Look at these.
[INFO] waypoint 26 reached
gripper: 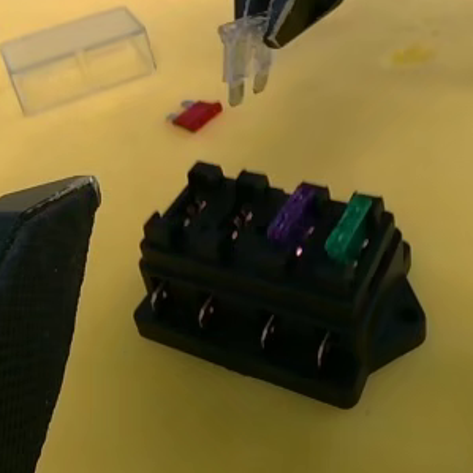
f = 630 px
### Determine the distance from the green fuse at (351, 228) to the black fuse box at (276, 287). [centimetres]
around 2.3 centimetres

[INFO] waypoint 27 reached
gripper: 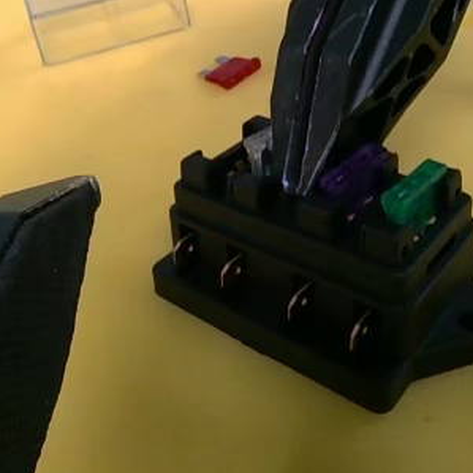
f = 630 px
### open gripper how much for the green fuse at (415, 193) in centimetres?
around 1.0 centimetres

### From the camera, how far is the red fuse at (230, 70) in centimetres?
around 23.7 centimetres

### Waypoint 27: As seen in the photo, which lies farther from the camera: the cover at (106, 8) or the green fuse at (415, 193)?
the cover

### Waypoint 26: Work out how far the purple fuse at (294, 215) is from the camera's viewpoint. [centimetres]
around 15.5 centimetres

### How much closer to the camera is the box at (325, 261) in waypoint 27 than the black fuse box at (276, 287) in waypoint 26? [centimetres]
2.3 centimetres

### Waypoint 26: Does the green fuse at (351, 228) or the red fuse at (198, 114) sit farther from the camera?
the red fuse

